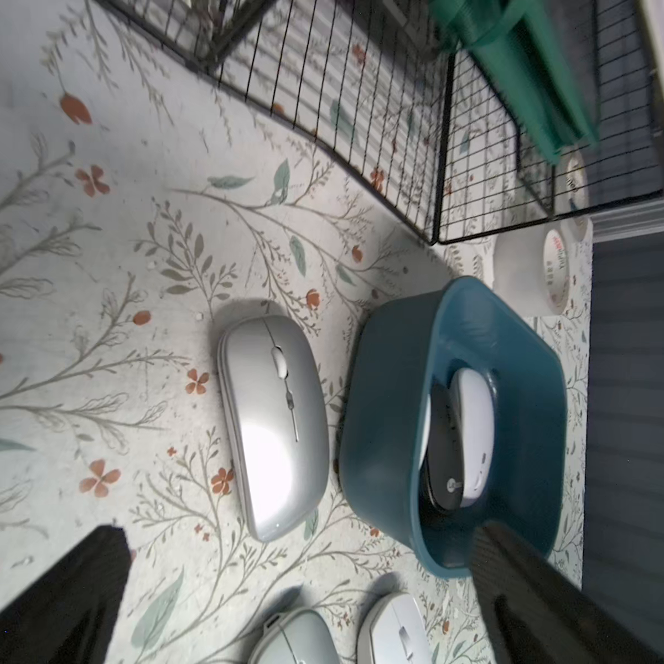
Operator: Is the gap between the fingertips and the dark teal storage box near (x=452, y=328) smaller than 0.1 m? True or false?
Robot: False.
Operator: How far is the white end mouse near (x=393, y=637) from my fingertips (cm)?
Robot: 21.2
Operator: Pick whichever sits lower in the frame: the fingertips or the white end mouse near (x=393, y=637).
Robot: The white end mouse near (x=393, y=637).
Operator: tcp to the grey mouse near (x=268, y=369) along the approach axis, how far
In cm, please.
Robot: 9.3
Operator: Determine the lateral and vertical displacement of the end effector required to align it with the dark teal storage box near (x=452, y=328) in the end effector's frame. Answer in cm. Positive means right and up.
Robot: 12.8, -4.6
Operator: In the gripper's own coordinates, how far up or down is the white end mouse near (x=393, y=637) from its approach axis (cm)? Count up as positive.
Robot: -18.9
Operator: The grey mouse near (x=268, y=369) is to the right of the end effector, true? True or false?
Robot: False.
